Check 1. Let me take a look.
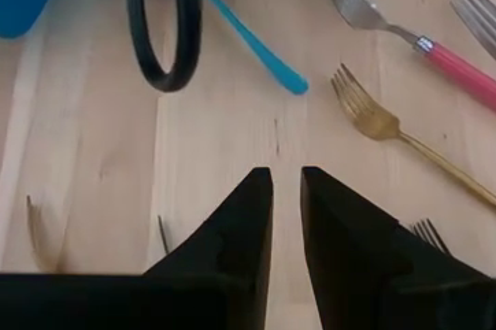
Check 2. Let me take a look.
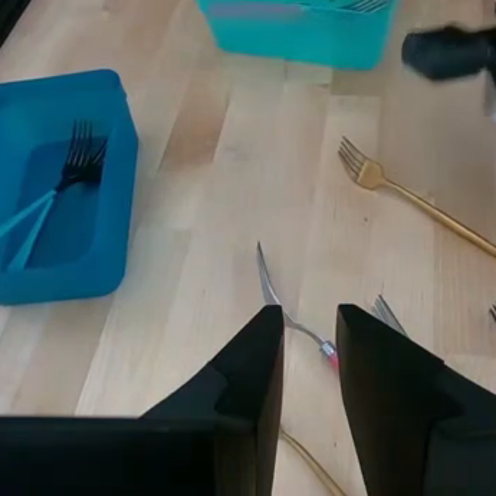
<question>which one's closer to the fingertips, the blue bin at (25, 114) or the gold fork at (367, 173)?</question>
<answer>gold fork</answer>
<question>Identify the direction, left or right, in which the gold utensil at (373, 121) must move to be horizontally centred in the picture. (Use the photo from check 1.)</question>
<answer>left</answer>
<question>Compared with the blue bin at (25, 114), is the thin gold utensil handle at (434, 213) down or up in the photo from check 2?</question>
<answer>down</answer>
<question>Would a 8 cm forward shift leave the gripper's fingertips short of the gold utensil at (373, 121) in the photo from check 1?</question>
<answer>Yes.</answer>
